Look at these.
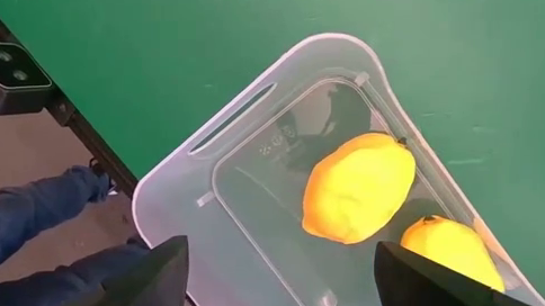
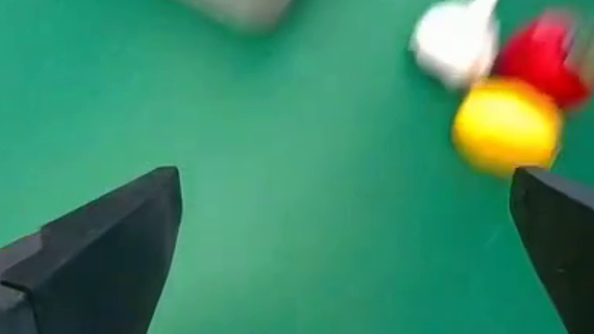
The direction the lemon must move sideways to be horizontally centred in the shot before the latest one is left.
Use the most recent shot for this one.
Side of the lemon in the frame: right.
